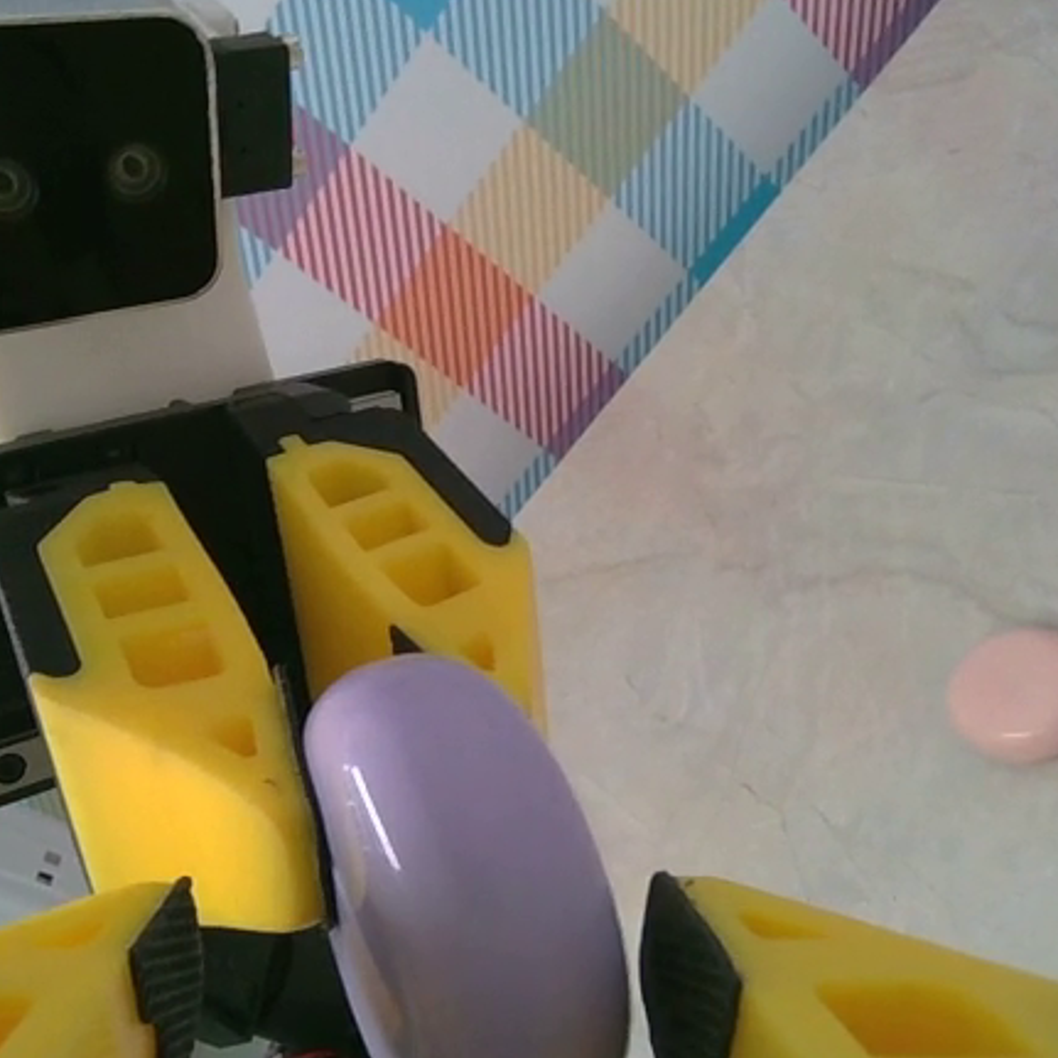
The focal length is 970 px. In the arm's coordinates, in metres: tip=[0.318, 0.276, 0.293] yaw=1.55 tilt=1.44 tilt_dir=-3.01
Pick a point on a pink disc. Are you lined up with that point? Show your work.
Pink disc: at (1029, 686)
Spot straight below the gripper: (418, 929)
Gap right in the picture ≈ 0.024 m
Gap up in the picture ≈ 0.186 m
Picture right, in the arm's axes = (cos(yaw), sin(yaw)) = (cos(1.55), sin(1.55)) = (0.021, 1.000)
Picture up, in the arm's axes = (-sin(yaw), cos(yaw)) = (-1.000, 0.021)
Move = gap right · picture right + gap up · picture up = 0.024 · (0.021, 1.000) + 0.186 · (-1.000, 0.021) = (-0.185, 0.028) m
Target = tip + move = (0.318, 0.276) + (-0.185, 0.028) = (0.133, 0.304) m
Distance to move = √((-0.185)² + 0.028²) = 0.187 m
Lined up (within 0.02 m)? 0.187 ≥ 0.02, so no
